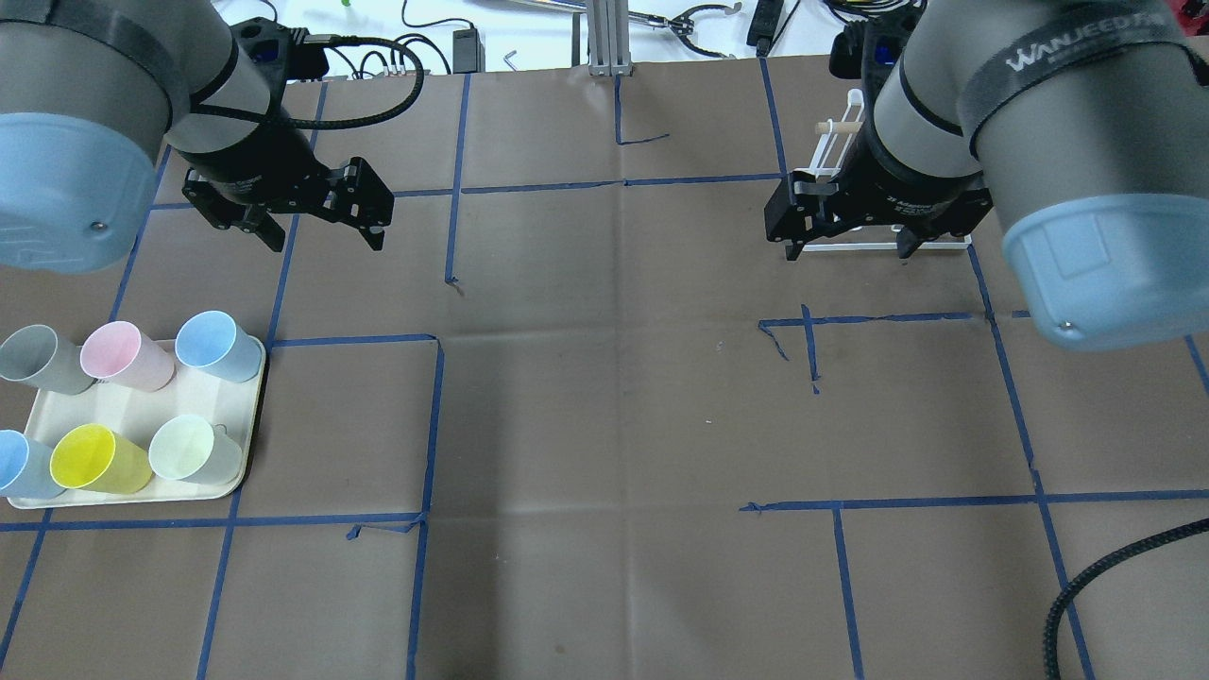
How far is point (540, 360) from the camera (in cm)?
87.0
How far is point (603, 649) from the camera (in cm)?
72.4
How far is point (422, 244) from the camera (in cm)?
95.3
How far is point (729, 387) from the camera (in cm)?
84.1
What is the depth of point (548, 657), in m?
0.724
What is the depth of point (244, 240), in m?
0.983
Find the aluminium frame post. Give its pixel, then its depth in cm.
(610, 55), 103.2 cm
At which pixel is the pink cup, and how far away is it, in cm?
(114, 352), 86.5 cm
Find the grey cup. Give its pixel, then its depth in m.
(59, 370), 0.844 m
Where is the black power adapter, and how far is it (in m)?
(468, 53), 1.203 m
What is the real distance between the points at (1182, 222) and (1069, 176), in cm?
3.7
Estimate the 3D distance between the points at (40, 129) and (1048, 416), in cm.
95.5
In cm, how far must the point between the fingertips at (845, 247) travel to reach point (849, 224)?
8.4
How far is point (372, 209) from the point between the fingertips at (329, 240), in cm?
9.7
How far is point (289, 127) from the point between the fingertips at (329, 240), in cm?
15.0
